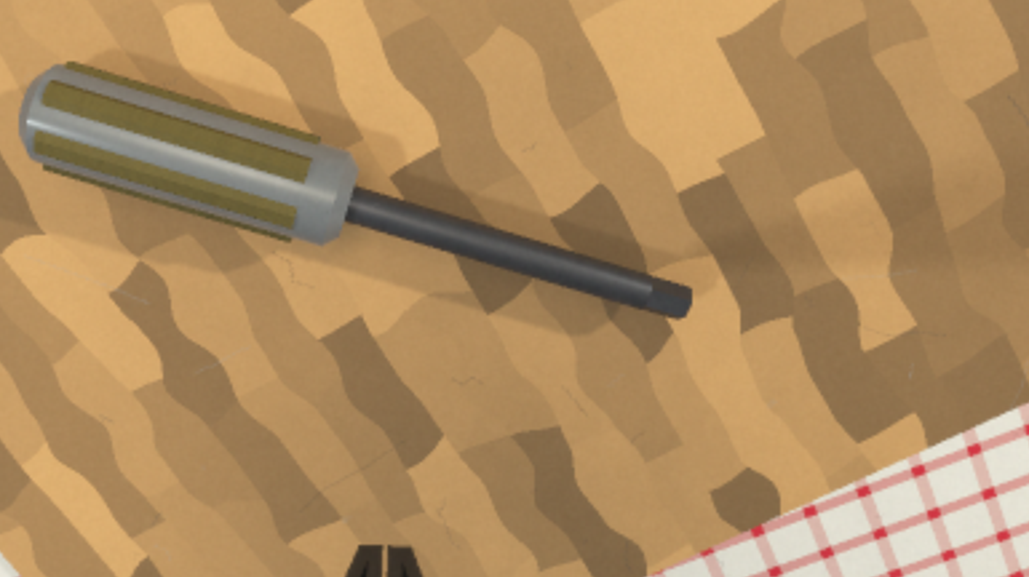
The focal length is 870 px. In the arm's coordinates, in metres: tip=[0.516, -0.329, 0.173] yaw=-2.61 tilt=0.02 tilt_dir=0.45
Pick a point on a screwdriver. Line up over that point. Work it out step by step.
Screwdriver: pixel (273, 180)
Going straight down, the gripper lands at: (401, 294)
Offset right in the image ≈ -0.027 m
Offset up in the image ≈ 0.033 m
Image right, in the arm's axes = (cos(yaw), sin(yaw)) = (cos(-2.61), sin(-2.61)) = (-0.862, -0.507)
Image up, in the arm's axes = (-sin(yaw), cos(yaw)) = (0.507, -0.862)
Move = offset right × image right + offset up × image up = -0.027 × (-0.862, -0.507) + 0.033 × (0.507, -0.862) = (0.040, -0.015) m
Goal = tip + move = (0.516, -0.329) + (0.040, -0.015) = (0.556, -0.344) m
Distance to move = √(0.040² + (-0.015)²) = 0.043 m
Lined up already (within 0.02 m)? 0.043 ≥ 0.02, so no
